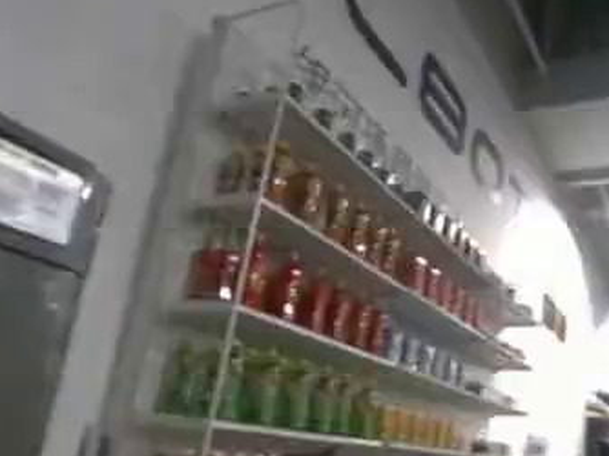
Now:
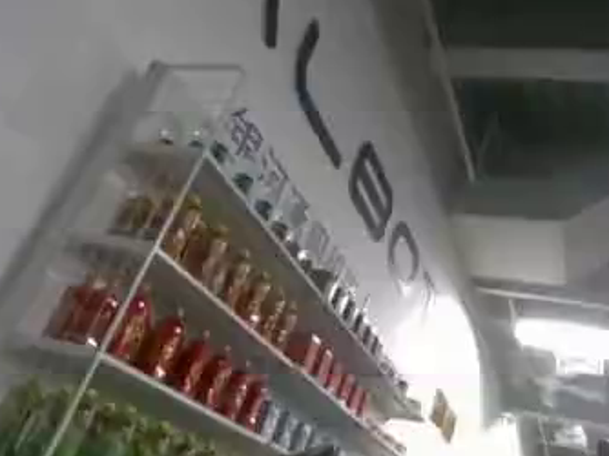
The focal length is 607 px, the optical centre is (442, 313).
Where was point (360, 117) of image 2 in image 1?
[417, 28]
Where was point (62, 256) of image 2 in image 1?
[180, 224]
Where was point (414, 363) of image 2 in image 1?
[517, 270]
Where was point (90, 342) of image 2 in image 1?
[224, 297]
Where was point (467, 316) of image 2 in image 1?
[560, 213]
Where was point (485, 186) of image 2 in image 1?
[557, 72]
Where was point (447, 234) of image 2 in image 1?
[526, 132]
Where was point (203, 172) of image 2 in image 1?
[286, 115]
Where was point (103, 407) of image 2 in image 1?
[247, 354]
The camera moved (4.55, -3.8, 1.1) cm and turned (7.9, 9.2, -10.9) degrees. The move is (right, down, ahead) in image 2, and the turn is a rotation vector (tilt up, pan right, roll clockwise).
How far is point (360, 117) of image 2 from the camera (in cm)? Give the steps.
Same point in image 1: (417, 28)
Lens distortion: small
With the camera's turn undone = (417, 28) rotated by (-7.9, -9.2, 10.9) degrees = (367, 113)
Parallax in x = 367 − 360 = 7 px, too small to triangulate
Depth ≈ 343.5 cm
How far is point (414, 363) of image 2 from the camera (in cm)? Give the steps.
Same point in image 1: (517, 270)
Lens distortion: small
With the camera's turn undone = (517, 270) rotated by (-7.9, -9.2, 10.9) degrees = (418, 359)
Parallax in x = 418 − 414 = 4 px, too small to triangulate
Depth ≈ 498.8 cm
